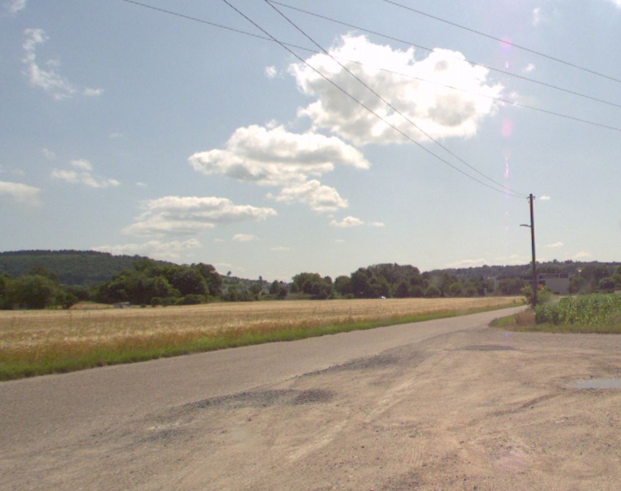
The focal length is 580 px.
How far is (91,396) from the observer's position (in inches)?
405

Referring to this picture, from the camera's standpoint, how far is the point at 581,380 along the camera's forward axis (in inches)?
363

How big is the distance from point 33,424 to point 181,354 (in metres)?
8.20

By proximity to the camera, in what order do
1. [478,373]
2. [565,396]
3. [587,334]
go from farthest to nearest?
[587,334] → [478,373] → [565,396]

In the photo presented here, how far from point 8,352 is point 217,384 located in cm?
583

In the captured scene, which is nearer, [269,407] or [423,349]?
[269,407]

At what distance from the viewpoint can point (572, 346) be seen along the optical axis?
14223 millimetres

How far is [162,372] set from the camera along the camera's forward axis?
43.0 feet

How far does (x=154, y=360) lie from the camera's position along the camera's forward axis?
51.3ft

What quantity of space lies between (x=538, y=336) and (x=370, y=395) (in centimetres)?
1070

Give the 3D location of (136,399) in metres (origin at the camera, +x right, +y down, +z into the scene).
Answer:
(-2.37, 2.27, 9.84)

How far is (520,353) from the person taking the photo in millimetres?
13441

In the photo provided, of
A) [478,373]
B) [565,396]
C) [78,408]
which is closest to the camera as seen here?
[565,396]

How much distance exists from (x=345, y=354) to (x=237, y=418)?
7.66 m

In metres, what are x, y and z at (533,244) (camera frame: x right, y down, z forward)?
(15.32, -0.21, 38.29)

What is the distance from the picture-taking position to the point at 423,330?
22743 millimetres

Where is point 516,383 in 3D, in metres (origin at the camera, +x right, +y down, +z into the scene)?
(3.38, 2.27, 9.14)

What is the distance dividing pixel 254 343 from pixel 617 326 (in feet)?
38.1

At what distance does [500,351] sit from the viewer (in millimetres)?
13994

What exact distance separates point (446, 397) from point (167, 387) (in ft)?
15.9

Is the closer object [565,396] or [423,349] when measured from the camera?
[565,396]

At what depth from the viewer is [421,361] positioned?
12.4 metres
